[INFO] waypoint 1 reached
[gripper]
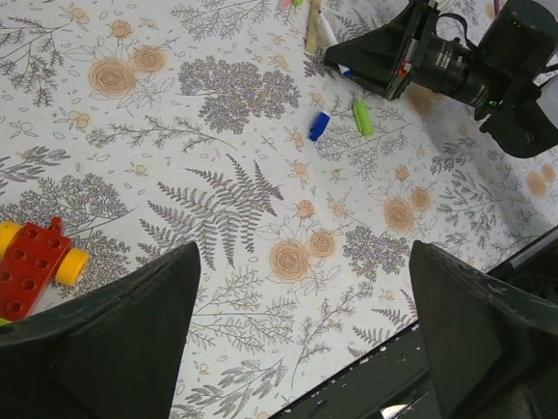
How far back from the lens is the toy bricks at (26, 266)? roughly 11.2in
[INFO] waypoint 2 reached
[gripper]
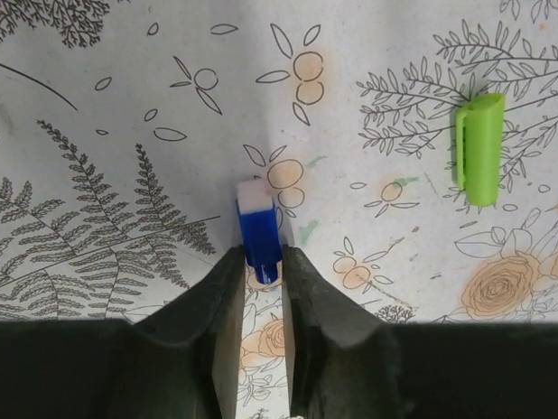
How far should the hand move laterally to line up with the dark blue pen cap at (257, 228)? 0.1in to the left
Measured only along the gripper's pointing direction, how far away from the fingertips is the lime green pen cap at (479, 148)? roughly 0.8in
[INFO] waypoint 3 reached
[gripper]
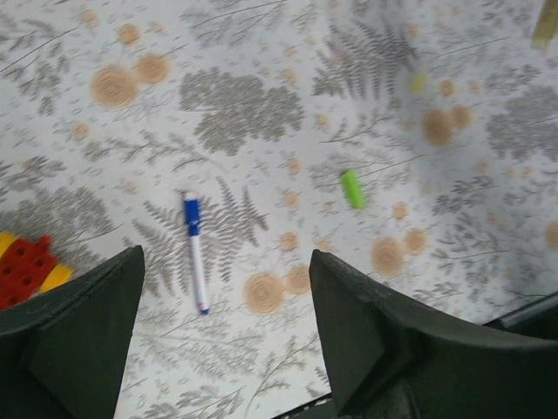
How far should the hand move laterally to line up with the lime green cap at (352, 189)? 5.1in to the right
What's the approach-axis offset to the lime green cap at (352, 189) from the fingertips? roughly 7.5in
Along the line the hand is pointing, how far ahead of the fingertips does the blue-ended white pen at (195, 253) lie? roughly 4.3in
